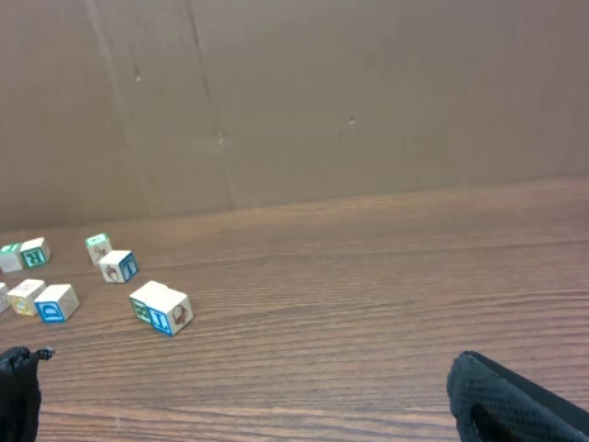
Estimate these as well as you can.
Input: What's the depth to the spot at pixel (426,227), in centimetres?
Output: 52.0 cm
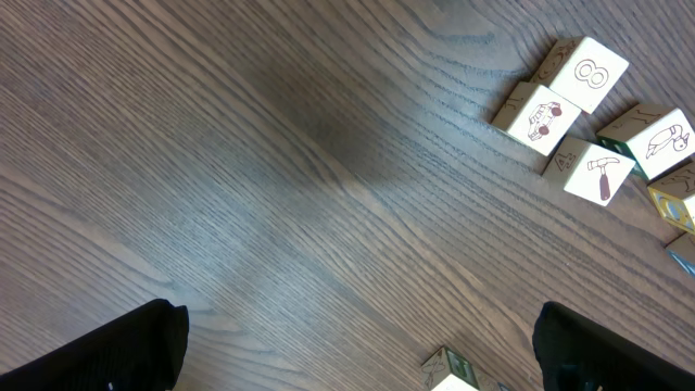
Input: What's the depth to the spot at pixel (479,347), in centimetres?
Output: 28.9 cm
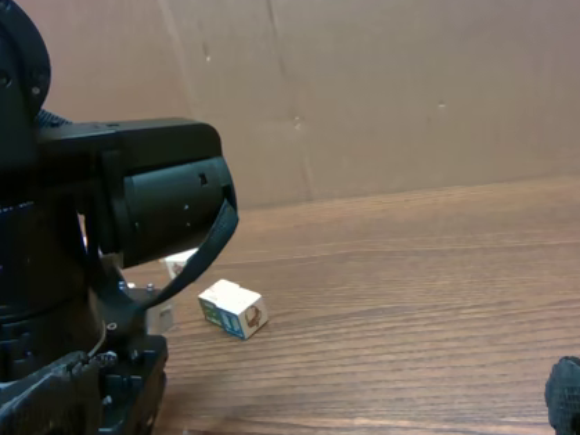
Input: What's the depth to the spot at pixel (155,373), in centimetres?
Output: 25.4 cm
